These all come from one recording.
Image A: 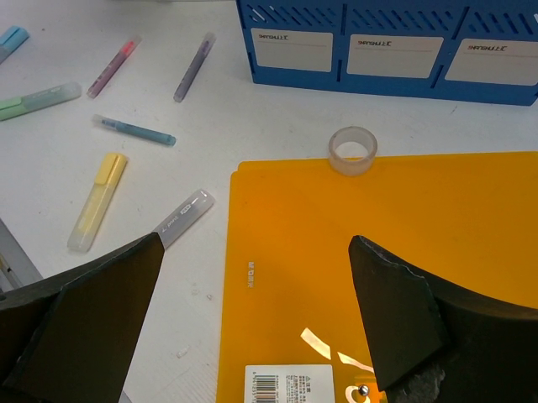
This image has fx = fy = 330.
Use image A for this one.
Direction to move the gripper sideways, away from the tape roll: left.
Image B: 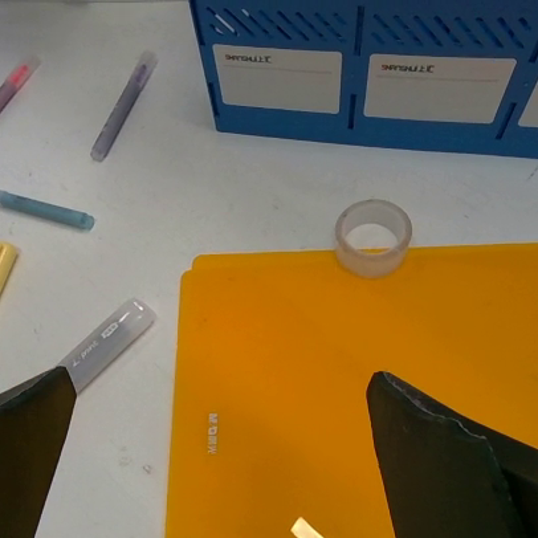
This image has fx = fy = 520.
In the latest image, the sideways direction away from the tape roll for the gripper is left.
